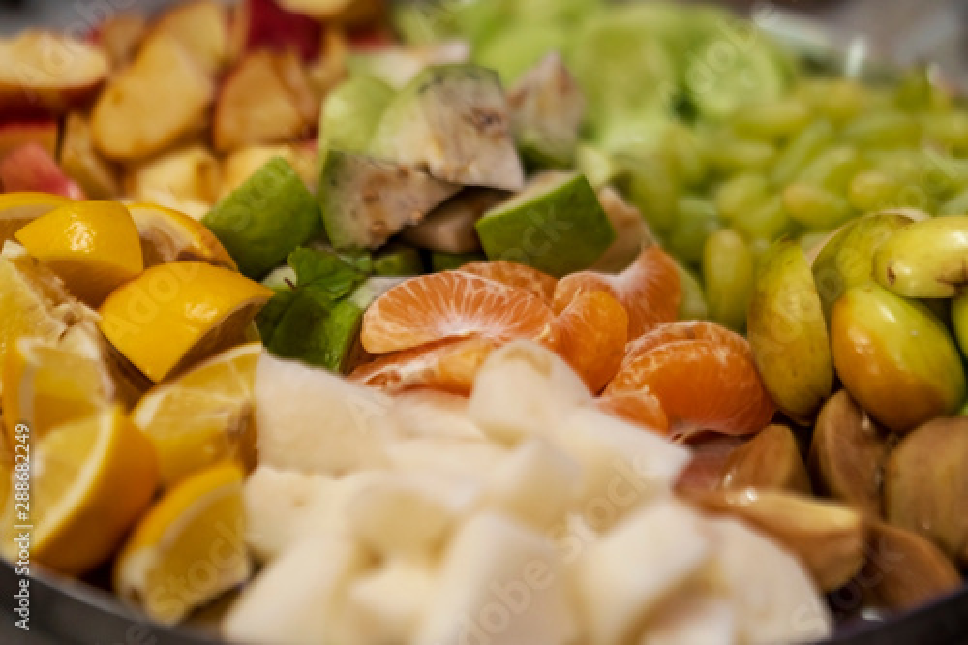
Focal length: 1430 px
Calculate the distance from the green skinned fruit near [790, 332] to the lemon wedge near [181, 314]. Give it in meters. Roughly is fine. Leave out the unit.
0.14

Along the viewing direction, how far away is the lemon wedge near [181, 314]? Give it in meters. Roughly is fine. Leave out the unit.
0.33

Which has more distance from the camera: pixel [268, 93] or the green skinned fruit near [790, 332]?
pixel [268, 93]

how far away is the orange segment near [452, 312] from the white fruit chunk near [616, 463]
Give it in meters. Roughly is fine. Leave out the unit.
0.08

